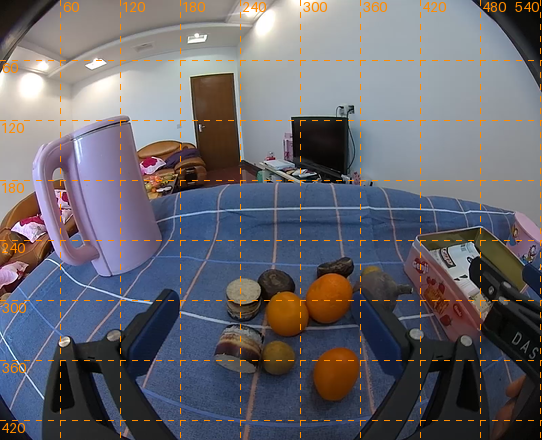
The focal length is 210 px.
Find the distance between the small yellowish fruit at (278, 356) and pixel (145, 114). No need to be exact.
172 inches
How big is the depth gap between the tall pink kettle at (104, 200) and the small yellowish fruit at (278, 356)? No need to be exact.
3 inches
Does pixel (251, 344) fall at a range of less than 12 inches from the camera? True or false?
True
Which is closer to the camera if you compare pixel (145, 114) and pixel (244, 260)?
Pixel (244, 260)
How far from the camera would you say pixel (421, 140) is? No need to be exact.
34 inches
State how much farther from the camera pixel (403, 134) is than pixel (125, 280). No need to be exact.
29 inches
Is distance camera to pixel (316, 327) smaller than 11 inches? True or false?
True
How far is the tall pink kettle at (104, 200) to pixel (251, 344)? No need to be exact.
10 inches
